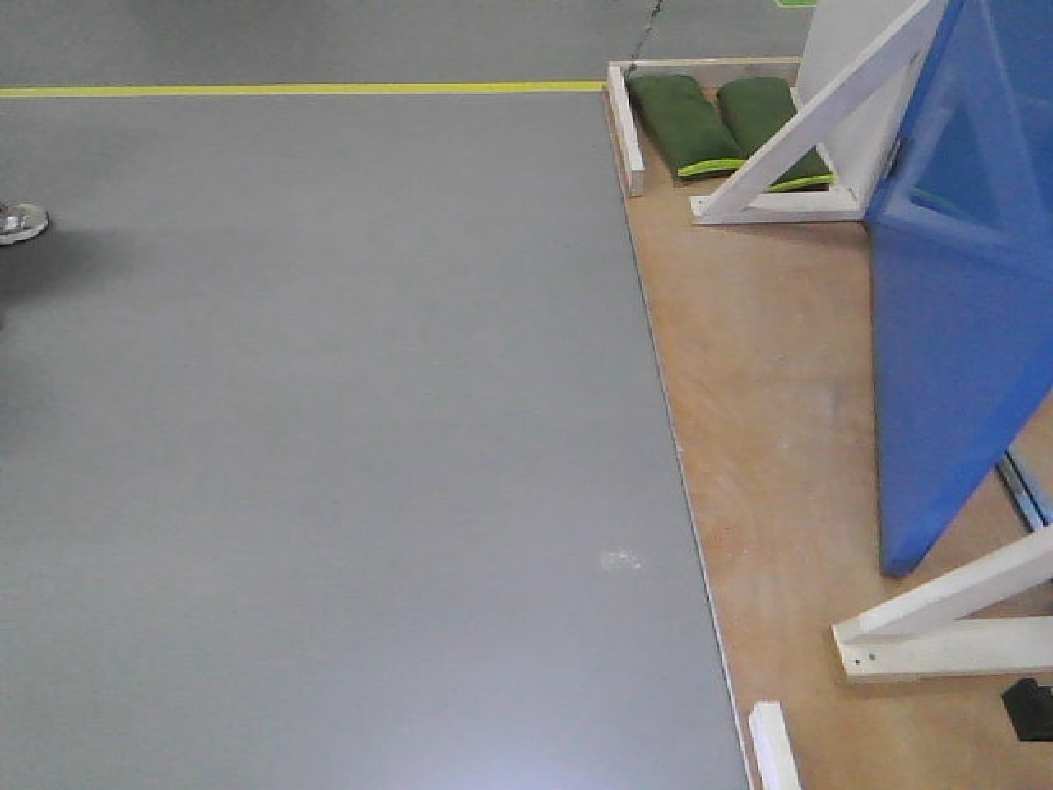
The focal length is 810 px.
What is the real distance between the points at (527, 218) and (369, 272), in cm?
43.1
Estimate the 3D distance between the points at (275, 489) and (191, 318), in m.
0.56
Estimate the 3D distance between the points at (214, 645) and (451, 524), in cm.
44.4
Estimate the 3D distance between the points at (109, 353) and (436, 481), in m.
0.83
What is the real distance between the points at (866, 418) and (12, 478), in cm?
166.7
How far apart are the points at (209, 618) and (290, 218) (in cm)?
111.2
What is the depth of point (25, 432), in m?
1.63
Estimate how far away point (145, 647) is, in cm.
134.7
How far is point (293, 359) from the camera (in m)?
1.75
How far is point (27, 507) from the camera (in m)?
1.51
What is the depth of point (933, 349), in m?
1.29
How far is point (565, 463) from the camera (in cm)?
156.4
